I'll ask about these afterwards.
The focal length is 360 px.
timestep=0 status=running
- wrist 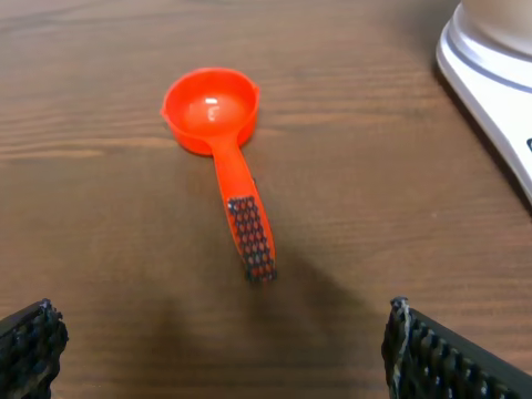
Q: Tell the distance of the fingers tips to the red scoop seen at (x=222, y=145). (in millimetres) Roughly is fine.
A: Roughly 146 millimetres.
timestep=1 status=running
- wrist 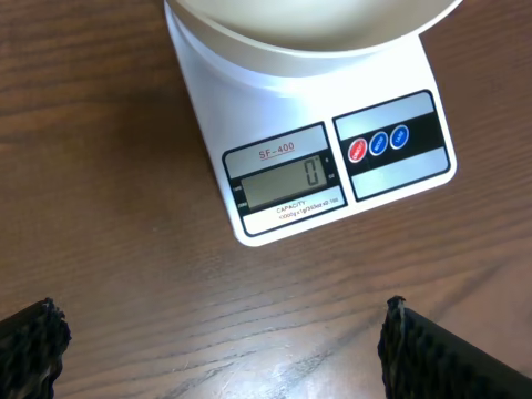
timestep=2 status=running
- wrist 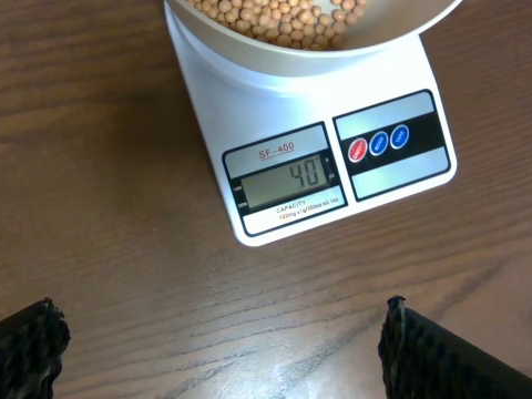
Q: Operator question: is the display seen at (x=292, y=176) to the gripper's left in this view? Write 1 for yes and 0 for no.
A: 0
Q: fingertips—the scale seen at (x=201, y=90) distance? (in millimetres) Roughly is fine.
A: Roughly 161 millimetres.
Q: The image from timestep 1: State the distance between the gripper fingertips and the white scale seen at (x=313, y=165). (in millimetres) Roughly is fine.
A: Roughly 150 millimetres.
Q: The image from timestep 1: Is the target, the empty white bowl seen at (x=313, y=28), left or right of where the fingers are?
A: Right.
